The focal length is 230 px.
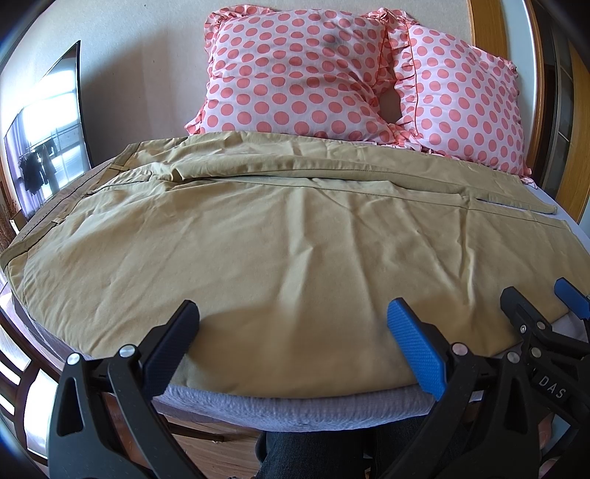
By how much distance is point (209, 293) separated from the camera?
12.7 cm

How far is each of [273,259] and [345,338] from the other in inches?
2.80

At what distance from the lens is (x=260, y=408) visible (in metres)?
0.081

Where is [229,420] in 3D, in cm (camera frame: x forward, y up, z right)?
(8.7, -9.5, -3.4)

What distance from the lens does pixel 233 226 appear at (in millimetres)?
183

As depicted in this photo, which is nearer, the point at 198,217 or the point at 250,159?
the point at 198,217

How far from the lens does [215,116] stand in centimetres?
39.5

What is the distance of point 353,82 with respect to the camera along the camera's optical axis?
409mm

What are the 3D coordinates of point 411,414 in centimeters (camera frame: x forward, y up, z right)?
(7.3, -8.3, 5.6)

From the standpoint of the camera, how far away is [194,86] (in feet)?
1.670

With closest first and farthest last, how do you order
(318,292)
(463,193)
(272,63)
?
(318,292) < (463,193) < (272,63)

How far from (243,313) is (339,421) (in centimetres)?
7.6

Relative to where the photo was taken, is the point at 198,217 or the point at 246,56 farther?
the point at 246,56

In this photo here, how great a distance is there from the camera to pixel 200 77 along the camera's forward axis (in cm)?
49.3

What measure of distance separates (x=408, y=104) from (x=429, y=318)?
0.537 m

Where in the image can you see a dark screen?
(48,140)

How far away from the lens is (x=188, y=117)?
0.572 m

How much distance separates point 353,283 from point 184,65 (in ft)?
2.428
